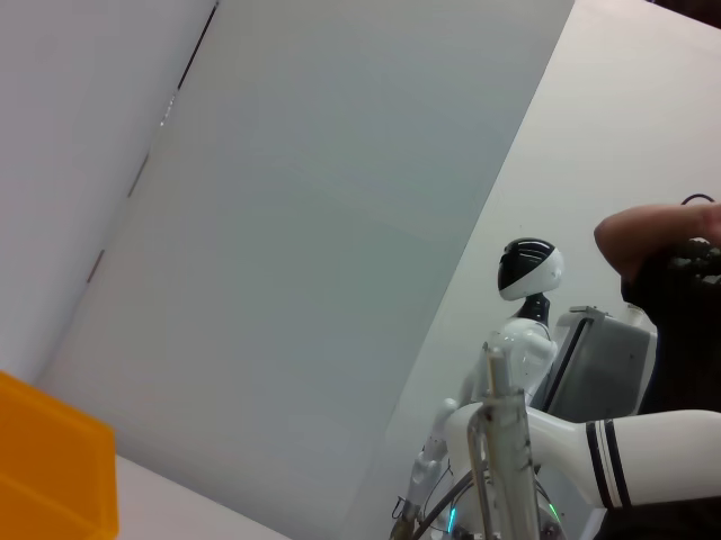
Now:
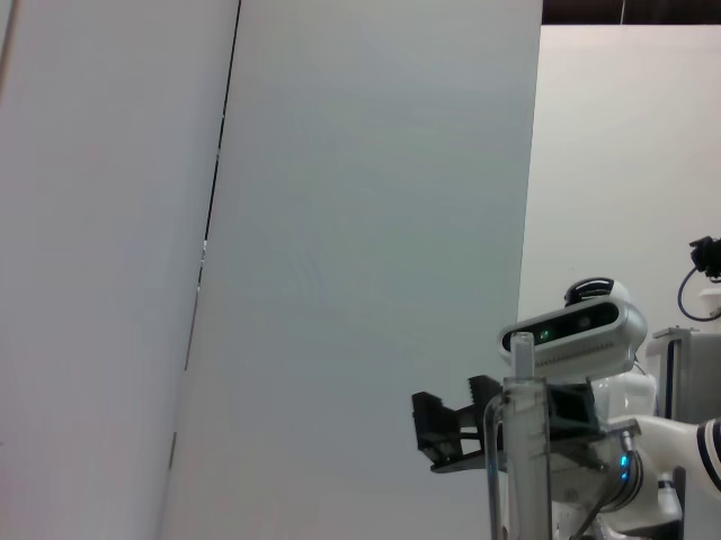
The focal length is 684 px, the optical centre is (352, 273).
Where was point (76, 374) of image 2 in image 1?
[18, 161]
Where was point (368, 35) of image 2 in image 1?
out of view
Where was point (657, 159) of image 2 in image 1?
[635, 147]
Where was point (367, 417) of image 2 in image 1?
[293, 297]
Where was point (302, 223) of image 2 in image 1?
[288, 88]
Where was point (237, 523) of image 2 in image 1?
[138, 356]
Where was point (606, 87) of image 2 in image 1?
[615, 60]
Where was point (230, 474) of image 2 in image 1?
[144, 309]
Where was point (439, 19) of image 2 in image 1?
out of view
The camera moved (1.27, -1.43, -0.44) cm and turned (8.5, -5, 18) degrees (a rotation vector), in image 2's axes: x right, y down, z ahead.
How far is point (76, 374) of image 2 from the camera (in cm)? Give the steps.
Match in image 1: (18, 161)
Lens distortion: small
Corrected for the turn = (18, 161) rotated by (-8.5, 5, -18) degrees = (87, 359)
Parallax in y = 359 - 374 = -15 px
Pixels from centre = 359 - 273 = 86 px
Depth = (focal length * move down - pixels from centre * move ahead) / parallax = (684 * (-1.43) - 86 * (-0.44)) / (-15) = (-978.12 - (-37.84)) / (-15) = -940.28 / (-15) = 62.7 cm
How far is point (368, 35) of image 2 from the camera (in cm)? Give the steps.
Match in image 1: out of view, so can't triangulate
Estimated depth ≈ 89.0 cm
